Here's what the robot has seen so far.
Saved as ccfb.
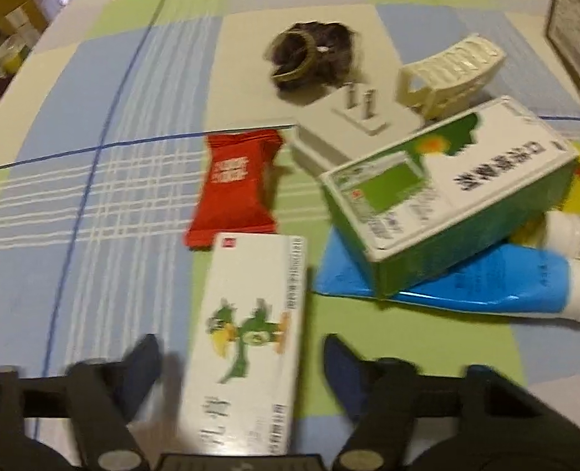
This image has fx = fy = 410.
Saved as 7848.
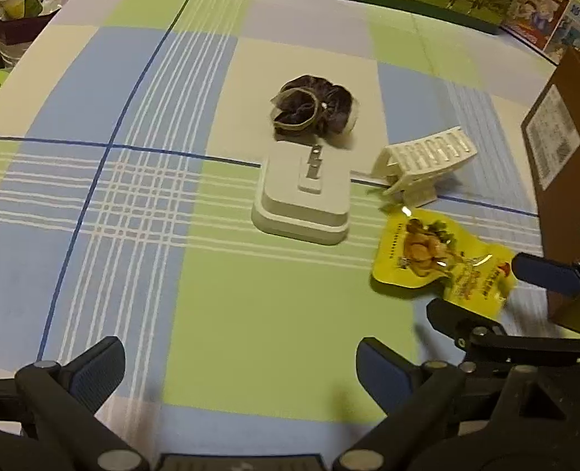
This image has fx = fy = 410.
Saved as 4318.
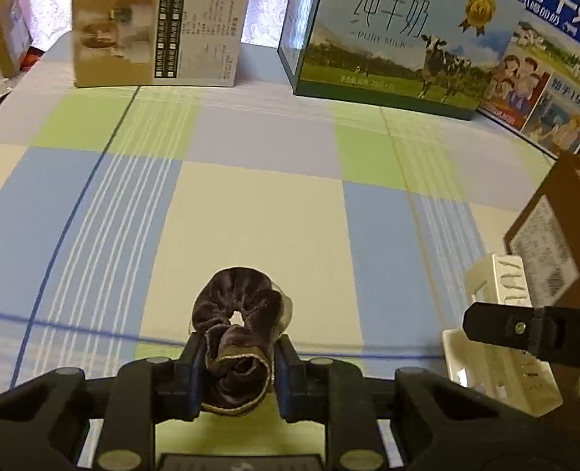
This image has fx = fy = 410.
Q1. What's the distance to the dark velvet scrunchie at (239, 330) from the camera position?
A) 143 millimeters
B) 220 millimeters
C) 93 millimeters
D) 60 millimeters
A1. A

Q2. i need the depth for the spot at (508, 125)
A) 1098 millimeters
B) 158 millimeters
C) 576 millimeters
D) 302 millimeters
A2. C

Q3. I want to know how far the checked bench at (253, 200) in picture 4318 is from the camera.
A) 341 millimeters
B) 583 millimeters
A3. A

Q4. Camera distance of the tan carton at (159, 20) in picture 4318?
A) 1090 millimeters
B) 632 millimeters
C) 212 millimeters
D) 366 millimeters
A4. D

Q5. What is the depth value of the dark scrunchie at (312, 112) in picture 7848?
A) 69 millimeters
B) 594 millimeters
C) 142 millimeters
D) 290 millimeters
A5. D

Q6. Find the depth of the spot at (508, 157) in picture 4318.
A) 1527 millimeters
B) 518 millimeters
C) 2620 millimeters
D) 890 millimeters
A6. B

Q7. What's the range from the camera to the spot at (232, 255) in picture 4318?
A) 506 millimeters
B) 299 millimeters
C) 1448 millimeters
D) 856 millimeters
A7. B

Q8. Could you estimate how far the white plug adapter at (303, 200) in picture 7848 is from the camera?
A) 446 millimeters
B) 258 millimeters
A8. B

